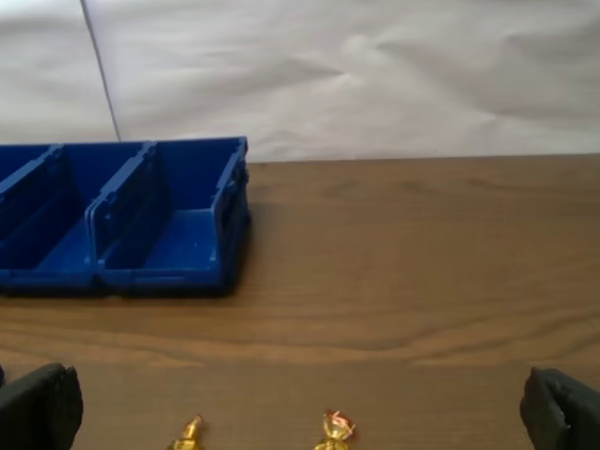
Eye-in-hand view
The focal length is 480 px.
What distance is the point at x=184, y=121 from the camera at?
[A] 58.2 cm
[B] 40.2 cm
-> A
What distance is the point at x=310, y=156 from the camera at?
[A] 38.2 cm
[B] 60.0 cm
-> B
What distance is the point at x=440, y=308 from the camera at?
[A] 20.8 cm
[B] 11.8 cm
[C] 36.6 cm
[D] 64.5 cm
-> C
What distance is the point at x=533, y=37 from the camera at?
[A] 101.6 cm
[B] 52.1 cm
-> B
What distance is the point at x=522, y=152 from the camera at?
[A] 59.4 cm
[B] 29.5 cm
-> A
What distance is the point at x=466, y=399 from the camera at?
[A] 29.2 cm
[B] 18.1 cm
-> A
